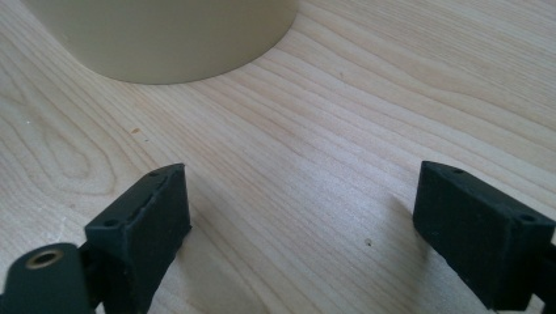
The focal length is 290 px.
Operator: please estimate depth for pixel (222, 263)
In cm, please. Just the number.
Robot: 9.4
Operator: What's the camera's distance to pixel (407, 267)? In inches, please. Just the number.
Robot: 3.7
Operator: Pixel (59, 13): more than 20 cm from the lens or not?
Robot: no
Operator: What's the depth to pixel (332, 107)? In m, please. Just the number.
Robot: 0.125
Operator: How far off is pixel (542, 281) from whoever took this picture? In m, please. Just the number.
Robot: 0.055
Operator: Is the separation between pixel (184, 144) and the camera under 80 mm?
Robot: no
